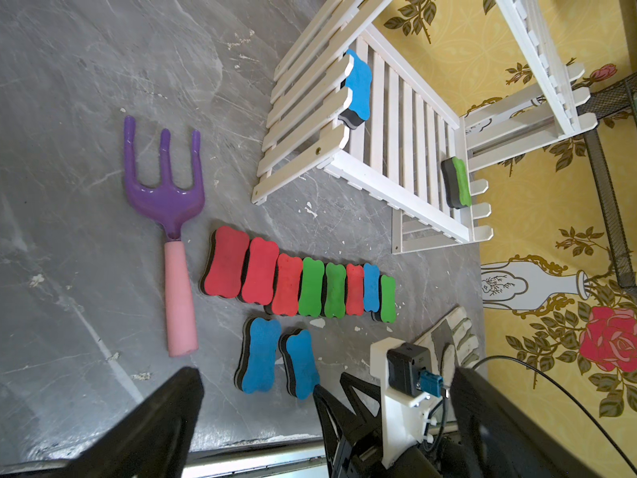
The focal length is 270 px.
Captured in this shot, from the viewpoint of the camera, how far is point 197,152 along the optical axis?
11.99 inches

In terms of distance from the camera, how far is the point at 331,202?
42.9 cm

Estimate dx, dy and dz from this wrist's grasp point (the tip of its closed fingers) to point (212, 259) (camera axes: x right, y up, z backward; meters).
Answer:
(-0.115, 0.027, -0.190)

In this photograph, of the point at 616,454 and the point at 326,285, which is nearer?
the point at 326,285

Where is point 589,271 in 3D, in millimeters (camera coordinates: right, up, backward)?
(647, -73, -630)

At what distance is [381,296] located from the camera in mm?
440

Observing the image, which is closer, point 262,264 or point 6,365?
point 6,365

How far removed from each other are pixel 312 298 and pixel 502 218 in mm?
743

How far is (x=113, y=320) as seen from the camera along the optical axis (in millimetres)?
241

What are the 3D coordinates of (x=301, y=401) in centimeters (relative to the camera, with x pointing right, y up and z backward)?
(-2.1, -19.2, -34.3)

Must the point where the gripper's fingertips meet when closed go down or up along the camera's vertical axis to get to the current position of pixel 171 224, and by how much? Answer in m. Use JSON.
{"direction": "up", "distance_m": 0.062}

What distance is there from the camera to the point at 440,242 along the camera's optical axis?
1.421ft

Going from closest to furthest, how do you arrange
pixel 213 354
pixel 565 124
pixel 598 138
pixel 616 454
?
1. pixel 213 354
2. pixel 565 124
3. pixel 616 454
4. pixel 598 138

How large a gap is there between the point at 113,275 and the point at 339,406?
0.818ft

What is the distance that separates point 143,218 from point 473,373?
29.3 cm

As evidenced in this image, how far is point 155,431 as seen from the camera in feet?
0.253

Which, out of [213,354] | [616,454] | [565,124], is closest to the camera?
[213,354]

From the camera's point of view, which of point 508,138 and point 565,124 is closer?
point 565,124

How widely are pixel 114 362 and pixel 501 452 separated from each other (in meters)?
0.285

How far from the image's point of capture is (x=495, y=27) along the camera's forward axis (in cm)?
56.8

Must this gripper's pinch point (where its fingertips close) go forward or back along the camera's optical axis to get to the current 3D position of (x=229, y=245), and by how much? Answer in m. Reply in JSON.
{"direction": "forward", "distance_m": 0.201}

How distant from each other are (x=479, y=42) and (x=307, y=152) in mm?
628

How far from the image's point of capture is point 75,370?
22.1 centimetres

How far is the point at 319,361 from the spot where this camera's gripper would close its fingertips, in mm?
294

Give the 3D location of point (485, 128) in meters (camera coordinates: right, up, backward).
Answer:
(0.267, 0.164, -0.416)

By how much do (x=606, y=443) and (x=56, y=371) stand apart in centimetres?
90.7

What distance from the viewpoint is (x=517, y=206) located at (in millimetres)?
787
